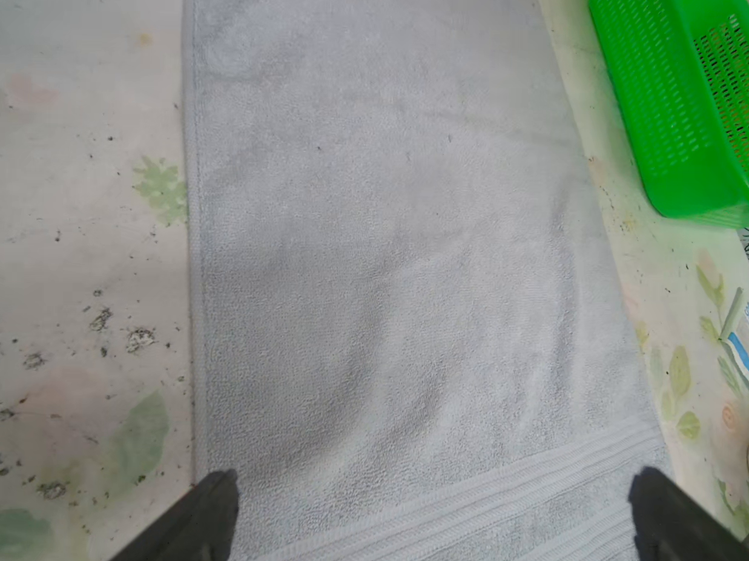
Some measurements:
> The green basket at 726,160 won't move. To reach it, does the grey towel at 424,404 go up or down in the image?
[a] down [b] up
[b]
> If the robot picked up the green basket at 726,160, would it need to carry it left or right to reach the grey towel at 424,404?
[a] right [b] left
[b]
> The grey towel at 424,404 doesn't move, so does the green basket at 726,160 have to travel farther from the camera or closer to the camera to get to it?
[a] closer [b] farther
[a]
